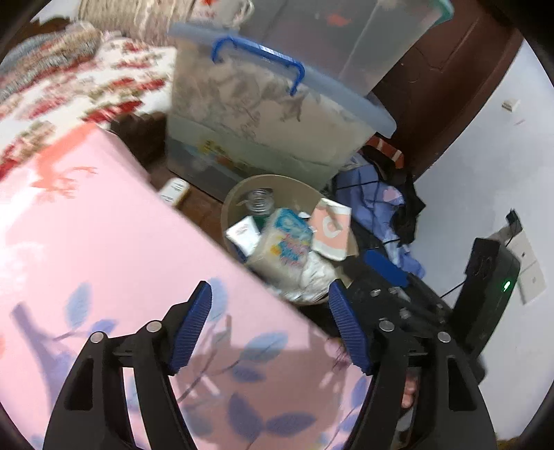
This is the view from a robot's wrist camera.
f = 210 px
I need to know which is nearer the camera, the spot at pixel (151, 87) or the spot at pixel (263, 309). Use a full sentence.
Of the two, the spot at pixel (151, 87) and the spot at pixel (263, 309), the one nearest the camera is the spot at pixel (263, 309).
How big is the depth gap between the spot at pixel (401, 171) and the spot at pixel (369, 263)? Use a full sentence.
Seen from the camera, the spot at pixel (401, 171) lies further off than the spot at pixel (369, 263) by about 20.8 inches.
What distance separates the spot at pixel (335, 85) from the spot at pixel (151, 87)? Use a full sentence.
The vector from the spot at pixel (335, 85) to the spot at pixel (151, 87) has a length of 24.1 inches.
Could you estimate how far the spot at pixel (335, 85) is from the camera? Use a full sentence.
Along the camera's viewing axis, the spot at pixel (335, 85) is 9.5 inches out.
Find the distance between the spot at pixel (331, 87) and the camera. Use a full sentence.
In this image, the depth of the spot at pixel (331, 87) is roughly 9.7 inches.
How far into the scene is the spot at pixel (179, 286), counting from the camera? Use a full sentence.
The spot at pixel (179, 286) lies at roughly 7.0 inches from the camera.
